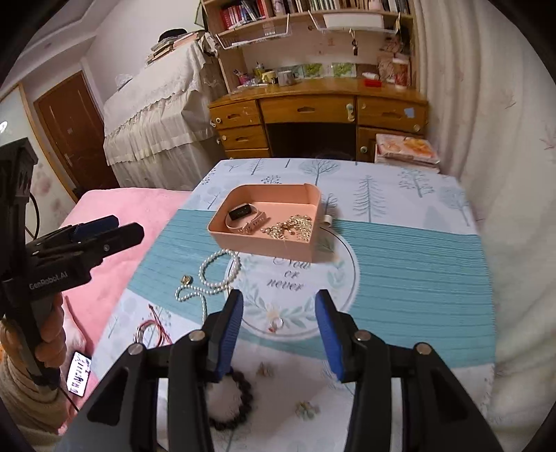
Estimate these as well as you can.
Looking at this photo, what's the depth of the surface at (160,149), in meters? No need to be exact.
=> 1.28m
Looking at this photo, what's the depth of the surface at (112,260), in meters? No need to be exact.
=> 0.62m
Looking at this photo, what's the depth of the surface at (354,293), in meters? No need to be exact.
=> 0.27m
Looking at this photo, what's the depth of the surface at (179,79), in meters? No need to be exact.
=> 0.96m
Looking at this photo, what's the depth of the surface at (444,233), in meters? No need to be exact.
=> 0.29m
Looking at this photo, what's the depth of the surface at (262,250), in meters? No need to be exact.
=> 0.33m
